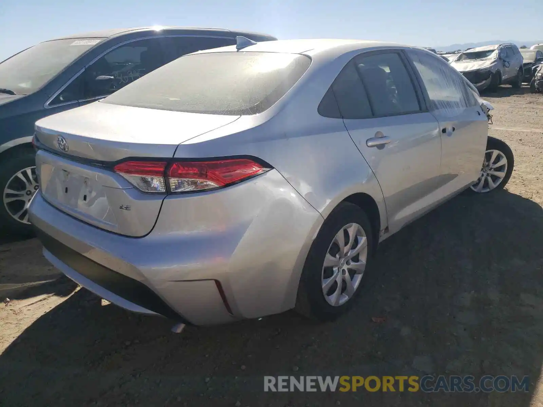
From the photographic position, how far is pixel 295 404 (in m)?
2.10

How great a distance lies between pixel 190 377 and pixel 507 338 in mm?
1841

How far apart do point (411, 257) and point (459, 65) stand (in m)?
15.0

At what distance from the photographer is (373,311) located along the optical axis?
2.78 m

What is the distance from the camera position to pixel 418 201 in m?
3.30

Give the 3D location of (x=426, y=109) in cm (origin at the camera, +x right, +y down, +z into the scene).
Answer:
(120, -73, 326)

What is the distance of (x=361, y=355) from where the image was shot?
239cm

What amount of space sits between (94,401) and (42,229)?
3.22 ft

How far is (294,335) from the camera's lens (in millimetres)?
2564

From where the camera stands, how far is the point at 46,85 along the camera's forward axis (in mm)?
3828

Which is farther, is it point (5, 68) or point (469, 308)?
point (5, 68)

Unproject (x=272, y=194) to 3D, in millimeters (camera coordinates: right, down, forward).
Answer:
(2, -44, 1984)

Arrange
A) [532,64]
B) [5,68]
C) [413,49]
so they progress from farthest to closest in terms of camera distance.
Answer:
[532,64] > [5,68] > [413,49]

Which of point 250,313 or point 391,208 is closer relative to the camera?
point 250,313

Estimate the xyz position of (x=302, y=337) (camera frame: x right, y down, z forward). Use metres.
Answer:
(0.19, 0.81, 2.54)

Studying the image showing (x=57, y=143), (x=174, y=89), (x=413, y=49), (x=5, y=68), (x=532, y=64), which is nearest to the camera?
(x=57, y=143)

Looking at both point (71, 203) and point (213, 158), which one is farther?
point (71, 203)

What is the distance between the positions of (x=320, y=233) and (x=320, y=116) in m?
0.65

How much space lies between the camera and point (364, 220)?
266 centimetres

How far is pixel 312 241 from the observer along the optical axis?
2232 mm

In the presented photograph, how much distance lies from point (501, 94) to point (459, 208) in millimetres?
13675

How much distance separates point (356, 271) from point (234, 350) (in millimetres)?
929

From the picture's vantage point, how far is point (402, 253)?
11.6 ft
